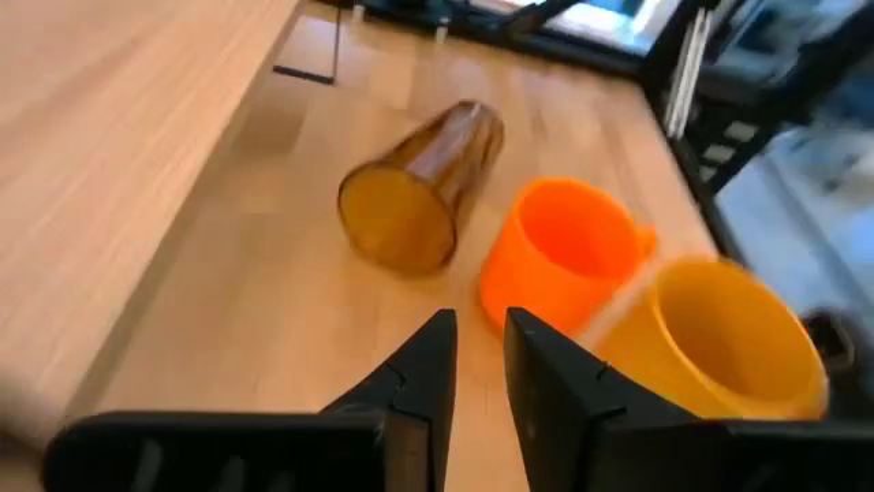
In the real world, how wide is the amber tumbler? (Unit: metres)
0.071
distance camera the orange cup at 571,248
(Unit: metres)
0.320
